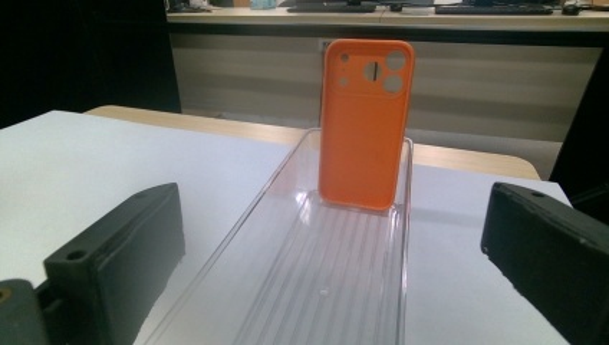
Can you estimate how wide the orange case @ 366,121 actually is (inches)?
roughly 2.9 in
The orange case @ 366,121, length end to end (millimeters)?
Probably 155 mm.
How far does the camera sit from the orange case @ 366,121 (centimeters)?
Maybe 28.3 cm.
